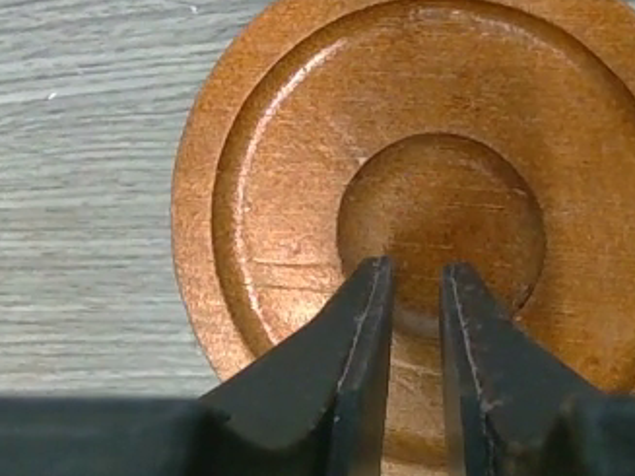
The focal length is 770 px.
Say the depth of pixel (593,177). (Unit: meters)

0.134

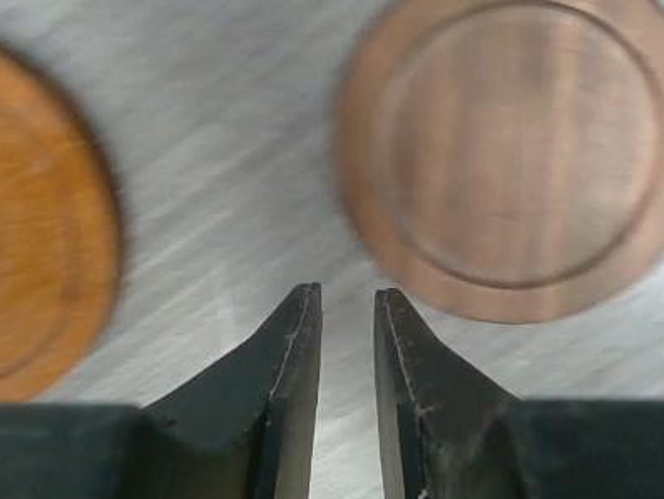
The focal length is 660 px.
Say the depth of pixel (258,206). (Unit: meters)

0.174

